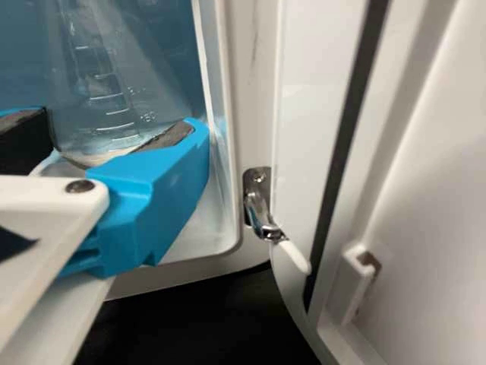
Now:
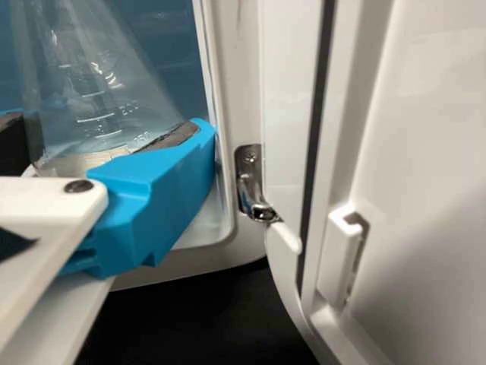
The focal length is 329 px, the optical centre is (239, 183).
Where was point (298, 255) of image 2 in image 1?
[307, 276]
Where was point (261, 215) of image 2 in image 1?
[269, 235]
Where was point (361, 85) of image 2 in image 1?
[385, 153]
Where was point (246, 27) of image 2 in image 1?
[261, 64]
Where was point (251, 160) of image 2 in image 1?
[259, 180]
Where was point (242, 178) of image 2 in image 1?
[250, 196]
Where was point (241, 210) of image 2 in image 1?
[247, 223]
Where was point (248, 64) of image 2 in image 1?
[261, 97]
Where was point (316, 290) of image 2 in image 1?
[324, 310]
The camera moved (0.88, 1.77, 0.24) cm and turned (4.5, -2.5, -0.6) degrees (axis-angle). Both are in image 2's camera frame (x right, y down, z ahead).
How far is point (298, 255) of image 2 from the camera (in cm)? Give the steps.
Match in image 1: (307, 276)
Lens distortion: small
With the camera's turn undone = (307, 276) rotated by (-4.5, 2.5, 0.6) degrees = (323, 307)
Disparity in y = 307 - 255 = 52 px
Pixels from centre = 307 - 183 = 124 px
Depth = (focal length × move down - pixels from centre × move ahead) / disparity = (329 × 1.77 - 124 × 0.24) / 52 = (582.33 - 29.76) / 52 = 552.57 / 52 = 10.6 cm
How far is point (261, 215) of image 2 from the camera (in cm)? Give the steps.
Match in image 1: (269, 235)
Lens distortion: small
With the camera's turn undone = (269, 235) rotated by (-4.5, 2.5, 0.6) degrees = (283, 263)
Disparity in y = 263 - 215 = 48 px
Pixels from centre = 263 - 183 = 80 px
Depth = (focal length × move down - pixels from centre × move ahead) / disparity = (329 × 1.77 - 80 × 0.24) / 48 = (582.33 - 19.2) / 48 = 563.13 / 48 = 11.7 cm
